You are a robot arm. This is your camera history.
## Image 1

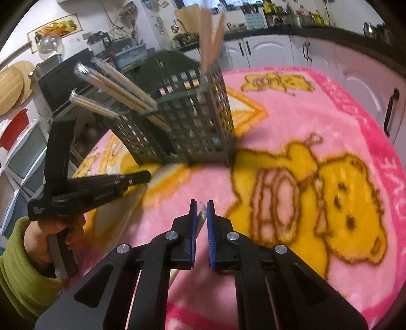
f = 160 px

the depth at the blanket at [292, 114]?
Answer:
approx. 23.7 cm
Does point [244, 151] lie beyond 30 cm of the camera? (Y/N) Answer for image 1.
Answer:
N
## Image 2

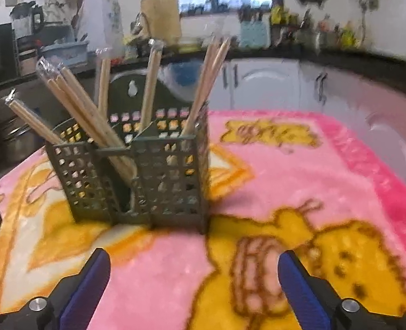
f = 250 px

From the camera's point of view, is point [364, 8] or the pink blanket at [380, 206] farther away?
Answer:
point [364, 8]
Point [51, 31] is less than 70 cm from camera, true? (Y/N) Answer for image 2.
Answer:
N
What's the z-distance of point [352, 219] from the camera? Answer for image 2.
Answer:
approx. 25.1 cm
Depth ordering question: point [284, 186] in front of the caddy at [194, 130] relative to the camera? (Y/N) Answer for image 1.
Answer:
Y
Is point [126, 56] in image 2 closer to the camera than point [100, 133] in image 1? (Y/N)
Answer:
N
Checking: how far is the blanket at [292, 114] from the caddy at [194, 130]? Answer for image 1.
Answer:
approx. 18.8 cm
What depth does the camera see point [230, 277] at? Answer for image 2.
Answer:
approx. 20.2 cm
